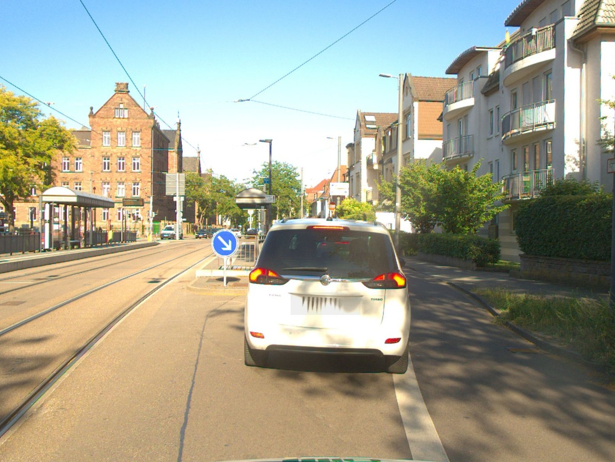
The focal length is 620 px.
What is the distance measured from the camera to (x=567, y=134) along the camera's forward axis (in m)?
25.1

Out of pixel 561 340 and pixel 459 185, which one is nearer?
pixel 561 340

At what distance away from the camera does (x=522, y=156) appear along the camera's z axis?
2914 cm

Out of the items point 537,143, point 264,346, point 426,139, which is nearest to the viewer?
point 264,346

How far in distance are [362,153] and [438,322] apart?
188ft

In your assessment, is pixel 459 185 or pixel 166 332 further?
pixel 459 185

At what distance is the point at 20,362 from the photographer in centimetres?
704

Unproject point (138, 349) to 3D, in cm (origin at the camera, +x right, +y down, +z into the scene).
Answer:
(-214, 143, 785)

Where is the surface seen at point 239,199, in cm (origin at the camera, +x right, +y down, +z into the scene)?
(-344, -152, 3132)

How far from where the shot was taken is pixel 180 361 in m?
7.21

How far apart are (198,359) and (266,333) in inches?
50.8

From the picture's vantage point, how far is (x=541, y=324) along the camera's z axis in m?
10.0

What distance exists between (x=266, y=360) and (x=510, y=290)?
10.8 m

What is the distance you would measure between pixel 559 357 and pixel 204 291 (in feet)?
28.2

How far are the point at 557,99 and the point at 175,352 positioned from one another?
2268 centimetres

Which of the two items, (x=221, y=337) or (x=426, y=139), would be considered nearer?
(x=221, y=337)

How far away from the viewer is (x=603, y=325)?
787 cm

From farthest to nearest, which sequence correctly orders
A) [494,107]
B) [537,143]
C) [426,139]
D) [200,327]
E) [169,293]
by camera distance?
[426,139] > [494,107] > [537,143] > [169,293] > [200,327]

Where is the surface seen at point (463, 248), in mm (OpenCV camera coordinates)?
(6189, 663, 24668)

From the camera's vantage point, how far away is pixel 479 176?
99.1 feet

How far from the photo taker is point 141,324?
9856 millimetres

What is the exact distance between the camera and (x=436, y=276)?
2123 cm

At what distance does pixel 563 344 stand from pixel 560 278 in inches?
362
